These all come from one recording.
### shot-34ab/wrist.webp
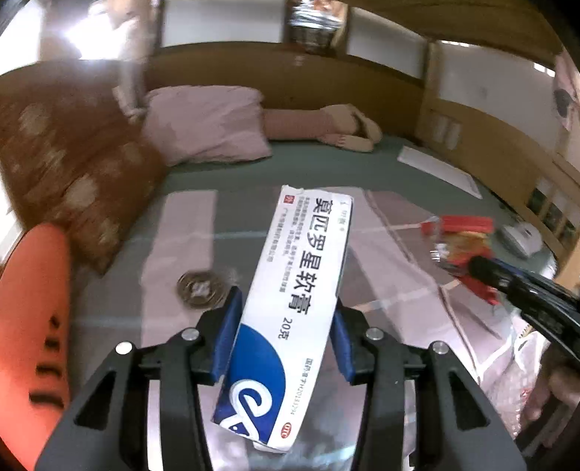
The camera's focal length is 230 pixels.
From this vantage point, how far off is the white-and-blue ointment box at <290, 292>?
It's about 10.1 cm away.

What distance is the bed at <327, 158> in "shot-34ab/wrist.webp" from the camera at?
I'd estimate 85.8 cm.

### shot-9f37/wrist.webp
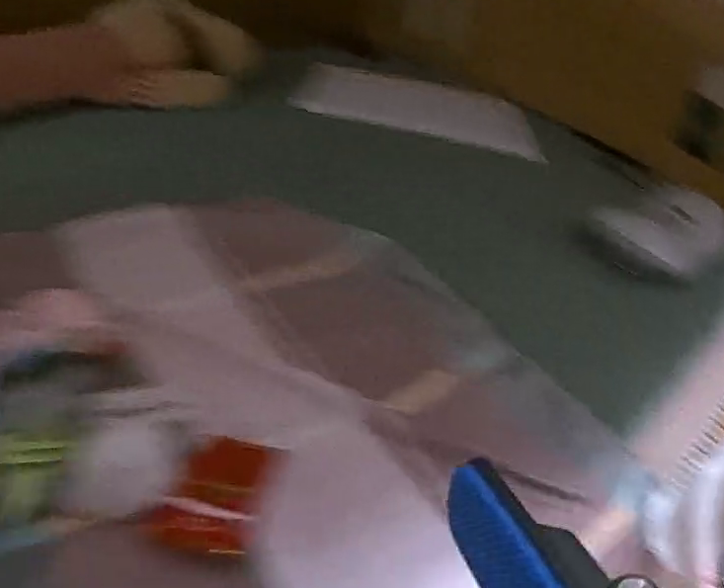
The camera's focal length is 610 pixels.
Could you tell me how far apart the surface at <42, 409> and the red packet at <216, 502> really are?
Around 12.4 cm.

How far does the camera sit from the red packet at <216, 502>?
Roughly 36.0 cm.

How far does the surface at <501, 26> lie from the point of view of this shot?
Close to 145.4 cm.

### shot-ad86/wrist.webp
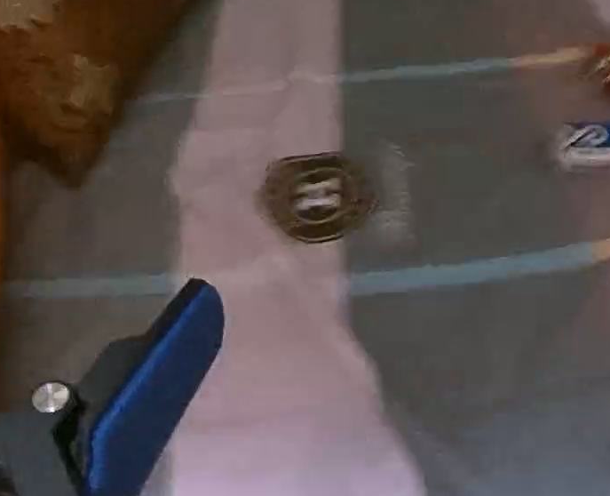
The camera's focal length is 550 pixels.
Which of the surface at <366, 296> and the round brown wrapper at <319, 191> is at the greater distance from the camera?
It's the round brown wrapper at <319, 191>.

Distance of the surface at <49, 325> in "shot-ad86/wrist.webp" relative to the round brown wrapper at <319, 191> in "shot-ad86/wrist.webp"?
~21.3 cm

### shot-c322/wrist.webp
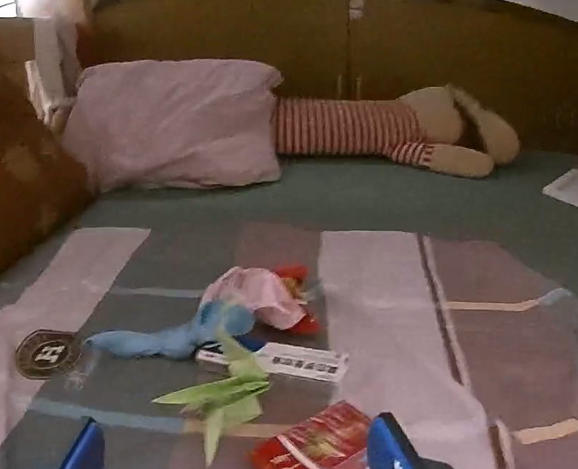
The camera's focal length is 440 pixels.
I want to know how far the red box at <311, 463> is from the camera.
Estimated at 27.3 cm.

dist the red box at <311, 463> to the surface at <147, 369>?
Close to 19.9 cm.

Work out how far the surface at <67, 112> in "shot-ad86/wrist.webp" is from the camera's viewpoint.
Roughly 40.9 cm from the viewpoint.

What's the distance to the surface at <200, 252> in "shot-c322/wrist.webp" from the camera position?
About 62.2 cm from the camera.

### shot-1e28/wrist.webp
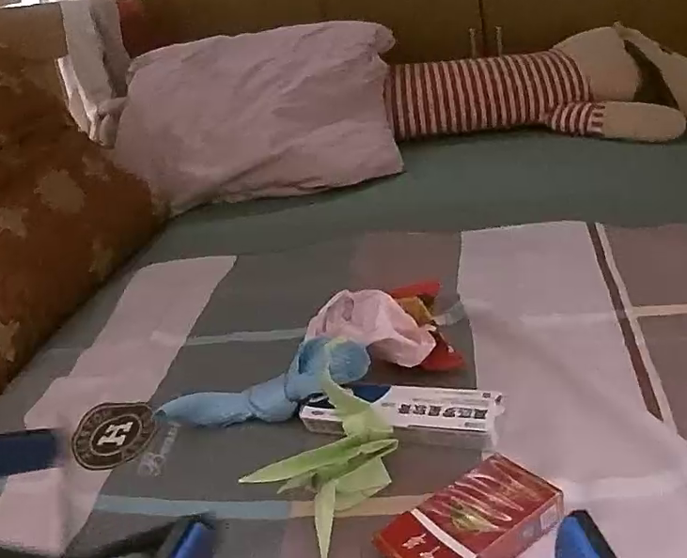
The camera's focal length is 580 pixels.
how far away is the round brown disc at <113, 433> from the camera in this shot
Maybe 44.5 cm.

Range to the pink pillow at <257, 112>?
93.2 cm.

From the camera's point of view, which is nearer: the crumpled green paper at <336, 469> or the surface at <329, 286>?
Looks like the crumpled green paper at <336, 469>.

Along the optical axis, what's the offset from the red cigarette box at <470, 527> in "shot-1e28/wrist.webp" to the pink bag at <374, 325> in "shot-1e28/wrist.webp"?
The gap is 11.3 cm.

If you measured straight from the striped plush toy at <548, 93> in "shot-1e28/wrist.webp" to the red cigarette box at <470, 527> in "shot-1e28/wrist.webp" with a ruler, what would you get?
Straight line: 92.5 cm.

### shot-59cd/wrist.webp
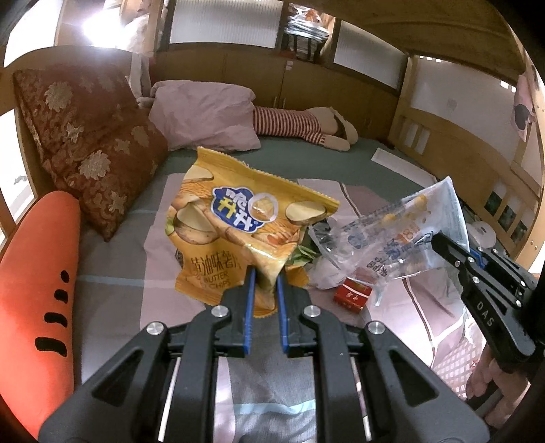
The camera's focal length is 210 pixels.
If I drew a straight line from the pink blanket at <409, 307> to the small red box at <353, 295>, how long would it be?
Roughly 15.6 cm in a straight line.

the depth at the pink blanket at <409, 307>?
Maybe 33.0 cm.

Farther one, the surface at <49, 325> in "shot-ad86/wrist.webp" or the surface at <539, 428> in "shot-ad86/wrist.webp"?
I'd go with the surface at <49, 325> in "shot-ad86/wrist.webp".

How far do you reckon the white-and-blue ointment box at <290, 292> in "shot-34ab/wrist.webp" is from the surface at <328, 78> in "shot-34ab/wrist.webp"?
Best guess: 144.4 cm.

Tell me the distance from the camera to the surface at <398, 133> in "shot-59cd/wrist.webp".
141.1 cm from the camera.

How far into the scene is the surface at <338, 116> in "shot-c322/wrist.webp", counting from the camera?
Around 108.4 cm.

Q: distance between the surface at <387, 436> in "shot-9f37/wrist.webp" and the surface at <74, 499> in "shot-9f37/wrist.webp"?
About 24.3 cm apart.

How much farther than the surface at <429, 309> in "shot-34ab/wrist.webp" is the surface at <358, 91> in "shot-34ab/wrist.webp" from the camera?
87.3 cm, approximately.

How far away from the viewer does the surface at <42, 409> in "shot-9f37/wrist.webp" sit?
It's 31.9 cm away.

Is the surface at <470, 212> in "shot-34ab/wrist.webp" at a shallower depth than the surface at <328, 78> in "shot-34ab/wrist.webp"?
yep

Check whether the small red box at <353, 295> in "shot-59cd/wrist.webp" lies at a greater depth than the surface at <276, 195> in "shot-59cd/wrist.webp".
yep

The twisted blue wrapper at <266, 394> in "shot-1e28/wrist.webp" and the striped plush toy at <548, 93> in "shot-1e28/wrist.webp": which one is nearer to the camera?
The twisted blue wrapper is nearer the lens.

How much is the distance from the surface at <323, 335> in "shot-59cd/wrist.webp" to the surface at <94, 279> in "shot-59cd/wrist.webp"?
Roughly 39.8 cm in a straight line.

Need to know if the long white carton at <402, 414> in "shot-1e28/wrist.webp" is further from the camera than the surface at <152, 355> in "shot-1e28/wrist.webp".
nope

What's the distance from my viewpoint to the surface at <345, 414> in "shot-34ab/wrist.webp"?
Estimated at 21.2 cm.

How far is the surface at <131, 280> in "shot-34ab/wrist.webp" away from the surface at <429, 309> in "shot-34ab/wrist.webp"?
53.7 cm

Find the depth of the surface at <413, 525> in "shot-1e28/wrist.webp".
Depth: 28.8 cm.

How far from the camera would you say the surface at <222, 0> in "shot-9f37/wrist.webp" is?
The camera is 145.4 cm from the surface at <222, 0> in "shot-9f37/wrist.webp".

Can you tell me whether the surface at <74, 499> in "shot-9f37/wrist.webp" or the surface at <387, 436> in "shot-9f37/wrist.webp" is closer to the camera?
The surface at <74, 499> in "shot-9f37/wrist.webp", I think.

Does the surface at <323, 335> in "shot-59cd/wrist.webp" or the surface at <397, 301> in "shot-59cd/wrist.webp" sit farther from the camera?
The surface at <397, 301> in "shot-59cd/wrist.webp" lies farther out.

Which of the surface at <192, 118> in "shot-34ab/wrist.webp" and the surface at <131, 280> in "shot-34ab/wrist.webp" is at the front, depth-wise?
The surface at <131, 280> in "shot-34ab/wrist.webp" is in front.

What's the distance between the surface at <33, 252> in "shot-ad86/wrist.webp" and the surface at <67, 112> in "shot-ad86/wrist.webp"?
Straight line: 11.4 cm.

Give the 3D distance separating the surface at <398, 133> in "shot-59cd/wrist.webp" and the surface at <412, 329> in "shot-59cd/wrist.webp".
I'd say 170.3 cm.

